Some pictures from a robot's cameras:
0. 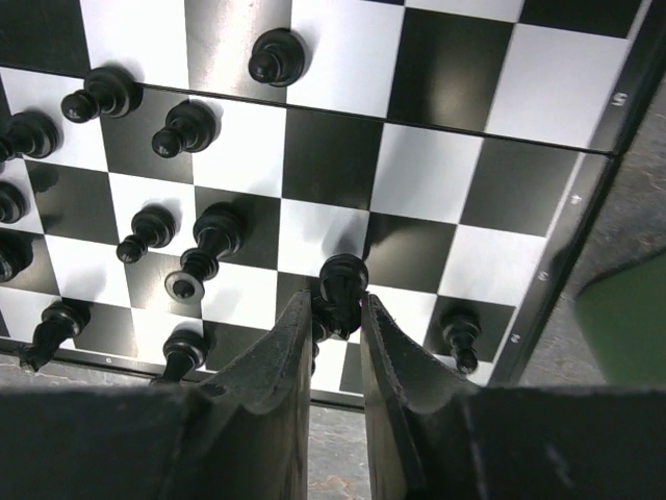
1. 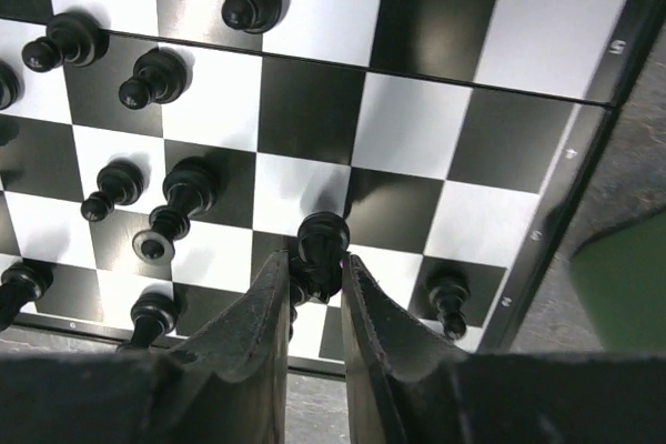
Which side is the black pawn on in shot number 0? left
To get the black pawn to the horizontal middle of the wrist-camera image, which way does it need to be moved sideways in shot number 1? right
